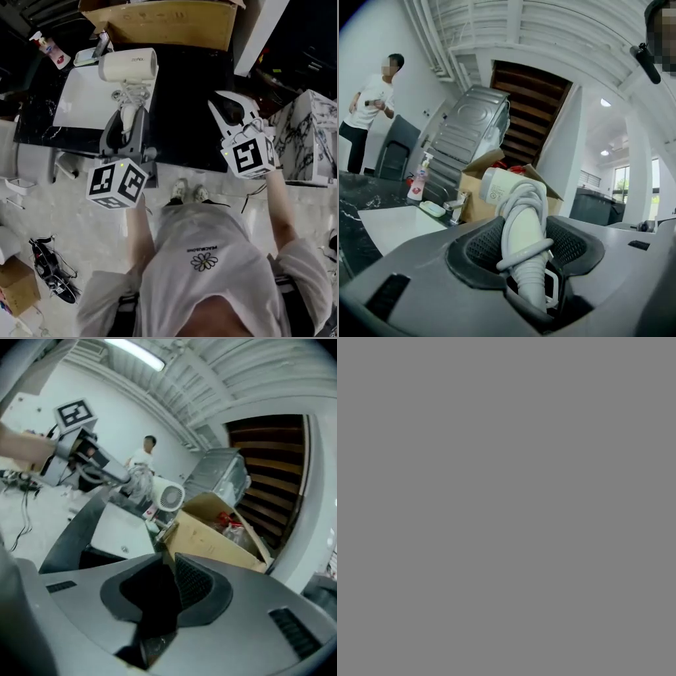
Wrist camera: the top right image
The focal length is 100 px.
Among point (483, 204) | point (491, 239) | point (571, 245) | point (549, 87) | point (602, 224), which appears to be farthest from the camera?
point (549, 87)

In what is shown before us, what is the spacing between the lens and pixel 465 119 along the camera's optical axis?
0.867 metres

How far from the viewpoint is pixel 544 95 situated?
4.438 feet

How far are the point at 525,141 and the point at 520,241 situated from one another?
6.567 ft

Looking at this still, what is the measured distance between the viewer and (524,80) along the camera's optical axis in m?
1.260

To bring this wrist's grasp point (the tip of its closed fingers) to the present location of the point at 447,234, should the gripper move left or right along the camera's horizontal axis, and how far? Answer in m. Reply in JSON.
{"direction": "left", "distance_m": 0.075}

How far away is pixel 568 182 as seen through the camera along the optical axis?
689 mm

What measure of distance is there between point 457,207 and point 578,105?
4.942ft

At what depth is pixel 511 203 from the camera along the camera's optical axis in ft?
0.372

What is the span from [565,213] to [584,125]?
2.830 ft

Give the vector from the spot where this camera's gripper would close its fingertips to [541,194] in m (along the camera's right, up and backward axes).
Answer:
(0.015, 0.021, -0.003)

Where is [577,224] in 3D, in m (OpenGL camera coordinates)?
(0.064, -0.054, -0.073)

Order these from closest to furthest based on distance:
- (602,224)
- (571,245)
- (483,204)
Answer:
(571,245), (483,204), (602,224)

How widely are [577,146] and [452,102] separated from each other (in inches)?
119.89

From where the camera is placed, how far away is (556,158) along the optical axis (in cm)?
115.3

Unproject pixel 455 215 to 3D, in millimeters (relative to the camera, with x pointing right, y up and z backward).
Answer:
(-255, -220, -437)

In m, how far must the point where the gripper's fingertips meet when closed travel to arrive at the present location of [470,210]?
0.472

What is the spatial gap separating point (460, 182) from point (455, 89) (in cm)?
288.4

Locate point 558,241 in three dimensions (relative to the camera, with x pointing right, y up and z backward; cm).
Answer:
(4.7, -7.3, -7.6)

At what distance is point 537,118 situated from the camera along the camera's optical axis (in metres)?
1.614

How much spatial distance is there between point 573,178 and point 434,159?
47.41 inches

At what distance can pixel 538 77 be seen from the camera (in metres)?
1.155

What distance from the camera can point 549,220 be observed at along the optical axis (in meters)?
0.095

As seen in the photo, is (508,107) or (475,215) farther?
(508,107)

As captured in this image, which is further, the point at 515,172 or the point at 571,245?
the point at 515,172

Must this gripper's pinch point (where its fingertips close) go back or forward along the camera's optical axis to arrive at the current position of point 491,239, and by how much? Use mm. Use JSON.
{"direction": "back", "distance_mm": 19}

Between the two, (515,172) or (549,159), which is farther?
(549,159)
